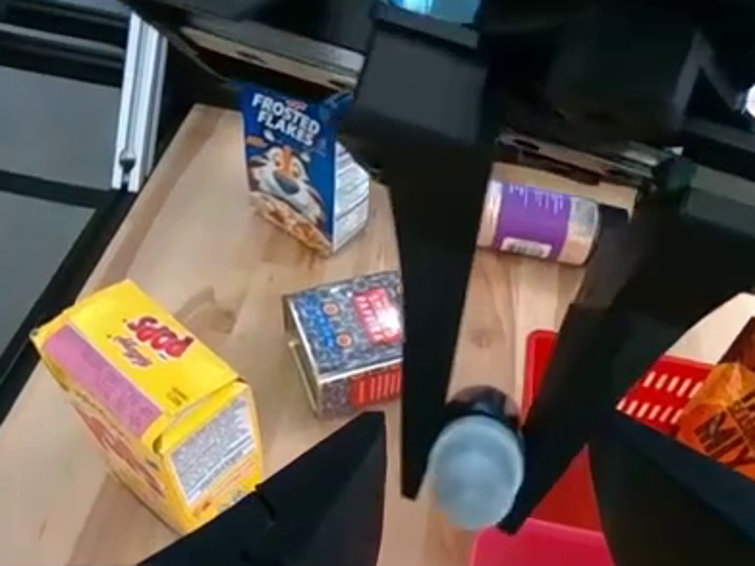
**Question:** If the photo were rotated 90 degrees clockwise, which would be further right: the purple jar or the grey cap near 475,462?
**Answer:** the purple jar

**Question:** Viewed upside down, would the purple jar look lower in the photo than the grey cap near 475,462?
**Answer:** yes

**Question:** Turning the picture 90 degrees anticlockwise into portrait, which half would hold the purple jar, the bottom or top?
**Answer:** top

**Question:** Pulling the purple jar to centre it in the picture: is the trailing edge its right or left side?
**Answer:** right

